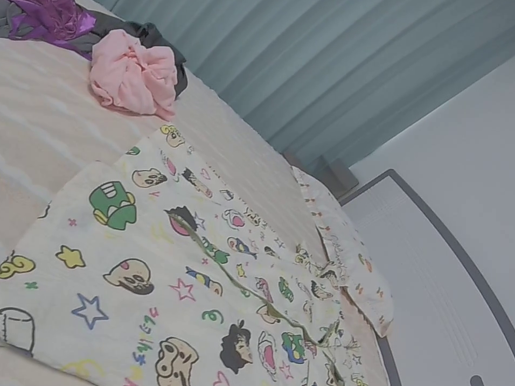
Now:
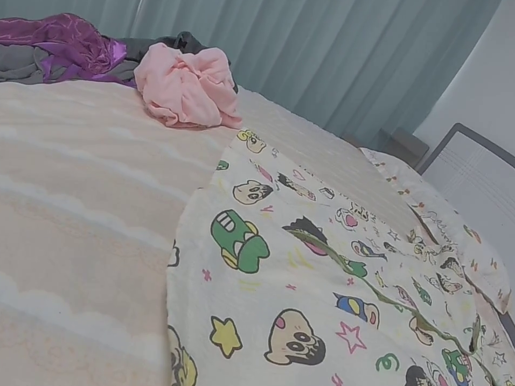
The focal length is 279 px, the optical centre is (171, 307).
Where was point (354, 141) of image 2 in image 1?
[292, 159]
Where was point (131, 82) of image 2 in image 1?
[88, 54]
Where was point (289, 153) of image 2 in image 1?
[207, 154]
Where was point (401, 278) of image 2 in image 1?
[267, 274]
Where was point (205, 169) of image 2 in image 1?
[117, 151]
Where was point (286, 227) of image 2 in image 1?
[167, 210]
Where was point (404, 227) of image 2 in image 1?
[297, 240]
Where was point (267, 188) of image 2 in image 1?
[163, 178]
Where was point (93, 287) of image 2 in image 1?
out of view
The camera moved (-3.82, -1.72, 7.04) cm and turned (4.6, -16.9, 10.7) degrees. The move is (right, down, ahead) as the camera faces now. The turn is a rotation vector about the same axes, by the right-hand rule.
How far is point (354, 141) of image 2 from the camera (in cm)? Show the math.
Same point in image 1: (292, 159)
Lens distortion: too large to triangulate
Estimated depth ≈ 134.1 cm
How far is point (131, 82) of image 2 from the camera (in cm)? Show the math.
Same point in image 1: (88, 54)
Lens distortion: too large to triangulate
Estimated depth ≈ 42.6 cm
